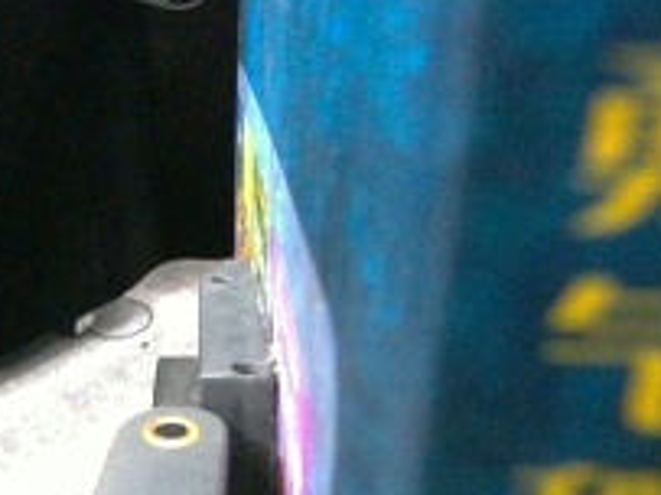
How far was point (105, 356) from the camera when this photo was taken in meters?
1.72

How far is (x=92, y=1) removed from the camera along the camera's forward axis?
141.4 centimetres

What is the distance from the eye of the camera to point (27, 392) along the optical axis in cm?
157.9

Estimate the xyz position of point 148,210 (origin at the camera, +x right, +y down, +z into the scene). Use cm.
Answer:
(-45.5, -9.3, 172.0)

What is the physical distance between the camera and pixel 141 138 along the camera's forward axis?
1.62m

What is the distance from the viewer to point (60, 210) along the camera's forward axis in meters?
1.53

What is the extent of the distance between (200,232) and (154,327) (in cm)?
28.3

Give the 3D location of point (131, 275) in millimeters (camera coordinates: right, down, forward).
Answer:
(-509, 71, 1757)

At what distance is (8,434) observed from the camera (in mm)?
1432

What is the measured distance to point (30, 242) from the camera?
4.902 feet

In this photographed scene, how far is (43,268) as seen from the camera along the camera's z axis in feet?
5.08

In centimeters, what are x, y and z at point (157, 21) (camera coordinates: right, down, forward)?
(-38.1, -49.8, 153.2)

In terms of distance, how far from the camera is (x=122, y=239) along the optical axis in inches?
66.75

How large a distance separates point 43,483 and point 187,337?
1.909ft
